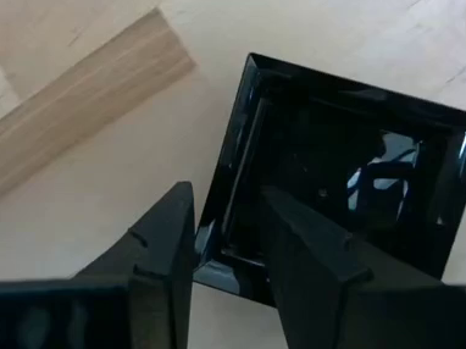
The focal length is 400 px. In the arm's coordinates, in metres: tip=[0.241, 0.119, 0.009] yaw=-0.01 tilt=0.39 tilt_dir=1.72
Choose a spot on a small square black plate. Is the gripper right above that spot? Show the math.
Small square black plate: at (366, 149)
Where the gripper would land: (231, 200)
Offset right in the image ≈ 0.038 m
Offset up in the image ≈ 0.014 m
Image right, in the arm's axes = (cos(yaw), sin(yaw)) = (cos(-0.01), sin(-0.01)) = (1.000, -0.010)
Image up, in the arm's axes = (-sin(yaw), cos(yaw)) = (0.010, 1.000)
Move = offset right * image right + offset up * image up = 0.038 * (1.000, -0.010) + 0.014 * (0.010, 1.000) = (0.038, 0.014) m
Target = tip + move = (0.241, 0.119) + (0.038, 0.014) = (0.279, 0.133) m
Distance to move = sqrt(0.038^2 + 0.014^2) = 0.040 m
Lined up (within 0.02 m)? 0.040 >= 0.02, so no
